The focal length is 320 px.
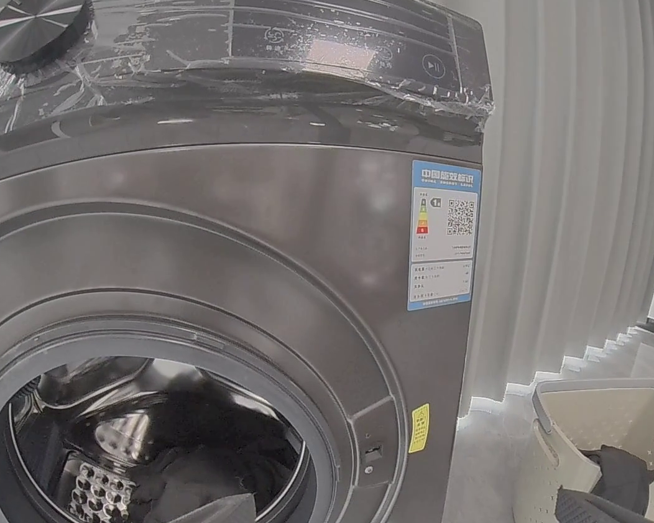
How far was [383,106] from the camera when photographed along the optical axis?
0.649ft

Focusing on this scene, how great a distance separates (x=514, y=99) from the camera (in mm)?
779

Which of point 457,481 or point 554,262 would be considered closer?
point 457,481

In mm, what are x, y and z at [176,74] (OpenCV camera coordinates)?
(-79, -98, 158)

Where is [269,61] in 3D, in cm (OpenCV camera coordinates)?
(-3.4, -10.9, 17.0)

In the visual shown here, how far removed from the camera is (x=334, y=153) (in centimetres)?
19.8

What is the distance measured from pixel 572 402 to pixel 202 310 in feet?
2.309

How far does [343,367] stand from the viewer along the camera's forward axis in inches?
9.17

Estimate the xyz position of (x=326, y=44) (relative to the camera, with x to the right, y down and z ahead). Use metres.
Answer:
(-0.005, -0.128, 0.180)

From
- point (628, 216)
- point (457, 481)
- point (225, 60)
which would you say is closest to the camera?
point (225, 60)

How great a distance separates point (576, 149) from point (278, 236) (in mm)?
1182

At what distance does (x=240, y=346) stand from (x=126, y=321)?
7.2 cm

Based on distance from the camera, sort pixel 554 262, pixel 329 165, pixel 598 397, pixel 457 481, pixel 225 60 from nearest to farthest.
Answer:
pixel 225 60, pixel 329 165, pixel 598 397, pixel 457 481, pixel 554 262

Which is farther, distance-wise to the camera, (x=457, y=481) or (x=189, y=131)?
(x=457, y=481)

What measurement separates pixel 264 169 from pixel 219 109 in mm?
41

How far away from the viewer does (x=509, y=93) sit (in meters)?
0.771

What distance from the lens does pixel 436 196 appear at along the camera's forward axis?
22.6cm

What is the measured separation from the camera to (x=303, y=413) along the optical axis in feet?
0.732

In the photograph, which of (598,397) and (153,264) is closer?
(153,264)

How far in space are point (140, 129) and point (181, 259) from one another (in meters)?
0.074

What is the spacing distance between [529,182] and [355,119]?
0.859 meters

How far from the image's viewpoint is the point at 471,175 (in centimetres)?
23.4

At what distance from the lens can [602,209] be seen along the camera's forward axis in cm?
102.4
